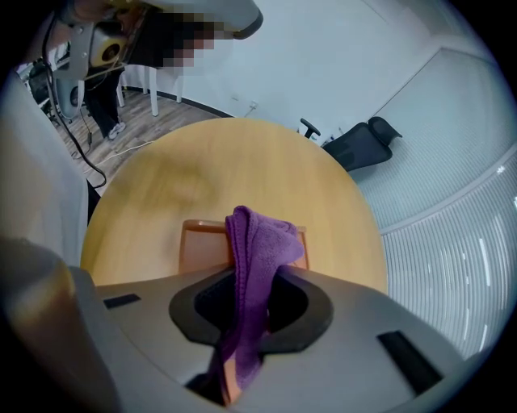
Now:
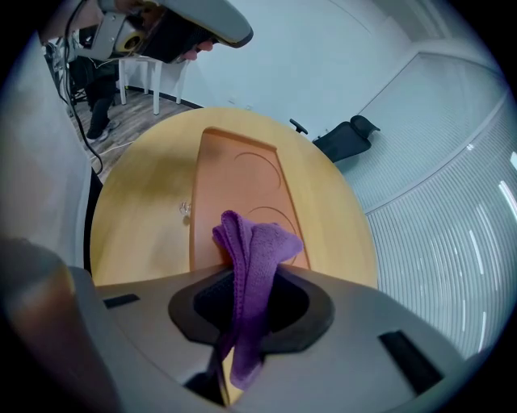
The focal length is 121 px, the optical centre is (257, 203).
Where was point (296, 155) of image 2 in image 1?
[312, 183]
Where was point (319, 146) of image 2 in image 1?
[332, 152]
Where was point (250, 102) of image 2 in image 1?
[255, 99]
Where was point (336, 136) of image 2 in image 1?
[352, 139]
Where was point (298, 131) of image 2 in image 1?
[309, 134]
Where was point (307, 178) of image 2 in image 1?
[325, 219]
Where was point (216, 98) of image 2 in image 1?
[219, 96]
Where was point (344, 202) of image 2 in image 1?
[363, 235]
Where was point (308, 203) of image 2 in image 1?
[324, 260]
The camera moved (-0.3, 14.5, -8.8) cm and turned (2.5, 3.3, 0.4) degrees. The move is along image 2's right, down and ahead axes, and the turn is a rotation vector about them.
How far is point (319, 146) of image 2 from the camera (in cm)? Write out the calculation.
In image 1: (332, 152)
Lens distortion: too large to triangulate
Depth ≈ 116.9 cm
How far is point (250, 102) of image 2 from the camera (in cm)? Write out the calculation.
In image 1: (255, 99)
Lens distortion: too large to triangulate
Depth ≈ 142.4 cm
